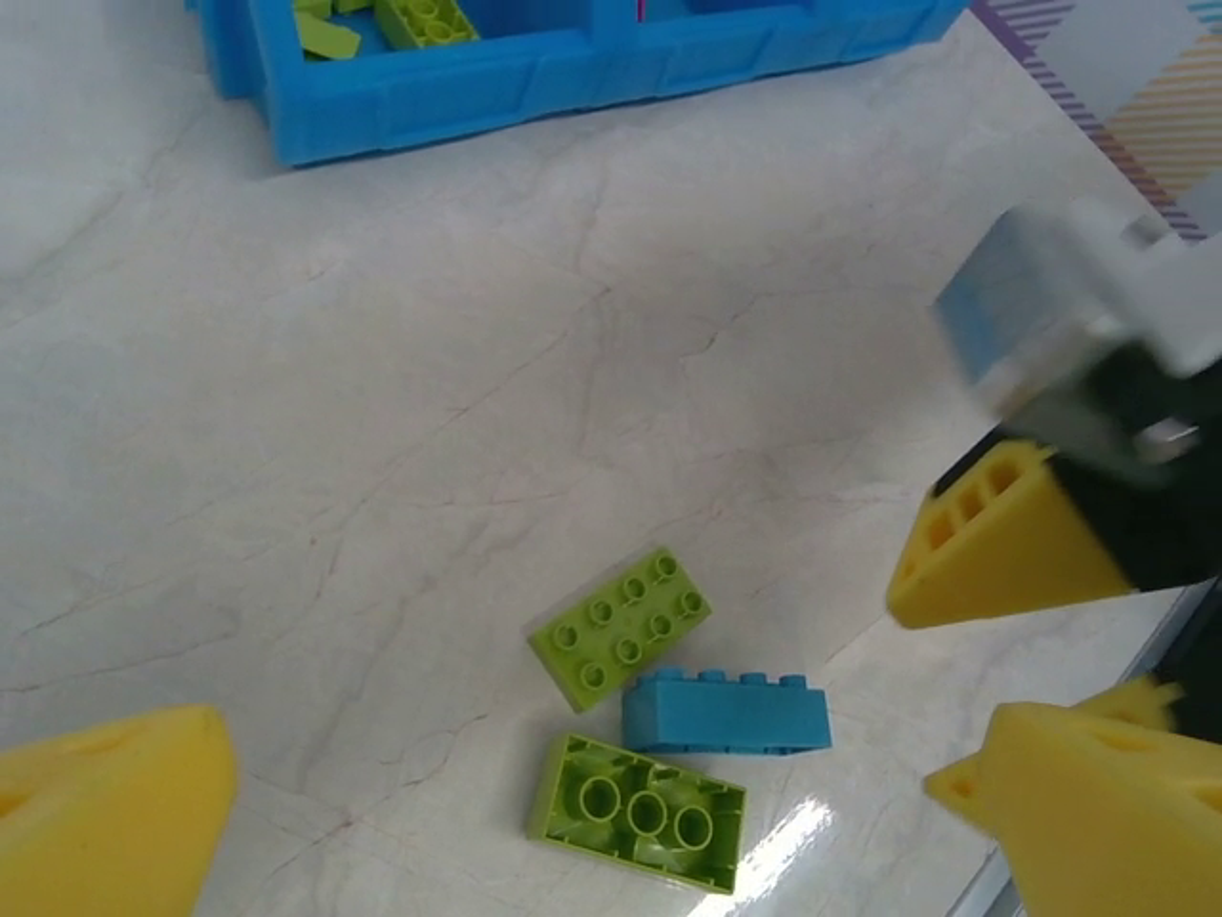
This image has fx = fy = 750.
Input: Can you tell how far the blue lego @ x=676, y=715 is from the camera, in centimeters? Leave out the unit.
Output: 23.5
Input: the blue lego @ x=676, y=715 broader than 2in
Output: no
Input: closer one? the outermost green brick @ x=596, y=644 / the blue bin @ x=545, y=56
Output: outermost green brick
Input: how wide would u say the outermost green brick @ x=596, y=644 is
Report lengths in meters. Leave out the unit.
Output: 0.032
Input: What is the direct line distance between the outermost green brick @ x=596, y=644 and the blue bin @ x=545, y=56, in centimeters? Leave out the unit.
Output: 24.1
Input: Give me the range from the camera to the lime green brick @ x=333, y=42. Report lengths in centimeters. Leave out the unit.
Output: 30.9
